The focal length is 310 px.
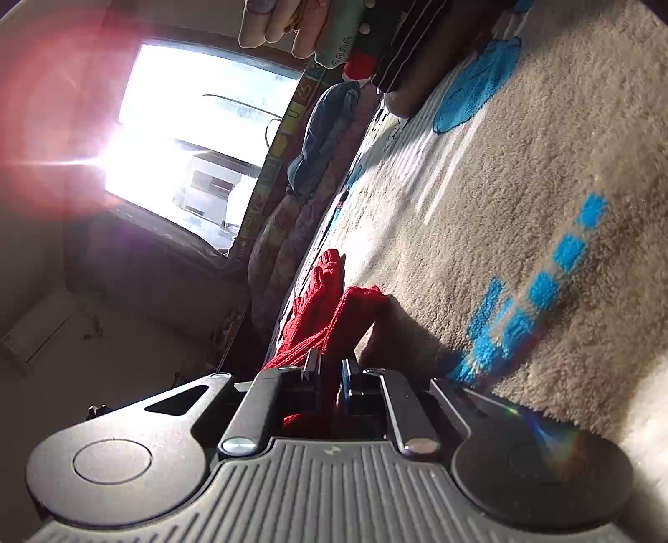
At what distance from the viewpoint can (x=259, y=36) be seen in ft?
0.868

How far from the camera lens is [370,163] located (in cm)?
51.4

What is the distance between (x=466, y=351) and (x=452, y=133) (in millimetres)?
153

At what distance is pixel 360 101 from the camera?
3.571 ft

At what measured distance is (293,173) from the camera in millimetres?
1329

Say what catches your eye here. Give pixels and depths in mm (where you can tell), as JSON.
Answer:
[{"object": "red garment", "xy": [330, 301]}, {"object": "blanket", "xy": [522, 187], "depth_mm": 90}, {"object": "window", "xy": [188, 138]}]

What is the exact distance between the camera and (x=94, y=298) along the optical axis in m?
2.160

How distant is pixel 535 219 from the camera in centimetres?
7.9

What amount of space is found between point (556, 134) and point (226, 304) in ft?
7.418

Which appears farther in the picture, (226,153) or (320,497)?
(226,153)

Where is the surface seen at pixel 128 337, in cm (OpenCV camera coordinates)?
(-160.1, 44.4, 208.0)

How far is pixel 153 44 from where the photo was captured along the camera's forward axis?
136.1 centimetres

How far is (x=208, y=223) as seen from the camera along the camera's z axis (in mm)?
1935

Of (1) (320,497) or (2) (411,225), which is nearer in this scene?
(1) (320,497)

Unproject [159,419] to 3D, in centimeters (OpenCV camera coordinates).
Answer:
(-4.0, 3.2, 6.0)

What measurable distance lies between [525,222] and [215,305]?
2.287m

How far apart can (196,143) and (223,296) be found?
3.556ft

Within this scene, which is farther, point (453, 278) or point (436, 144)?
point (436, 144)
